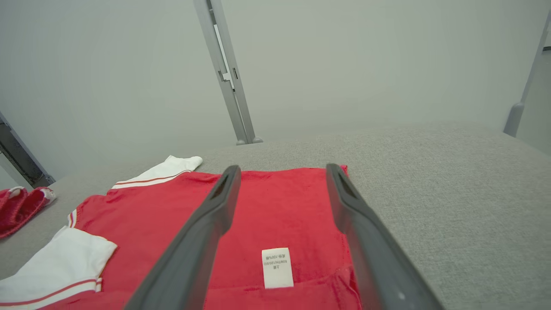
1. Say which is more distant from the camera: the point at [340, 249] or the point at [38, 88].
The point at [38, 88].
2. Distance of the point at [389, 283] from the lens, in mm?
Approx. 56 mm.
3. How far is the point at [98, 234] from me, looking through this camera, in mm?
Approx. 299 mm.
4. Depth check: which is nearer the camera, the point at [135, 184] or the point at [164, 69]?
The point at [135, 184].
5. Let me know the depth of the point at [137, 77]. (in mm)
Approx. 743 mm.
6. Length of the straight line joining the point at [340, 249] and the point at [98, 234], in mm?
Approx. 333 mm.
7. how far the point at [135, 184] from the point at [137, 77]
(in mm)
Approx. 521 mm.
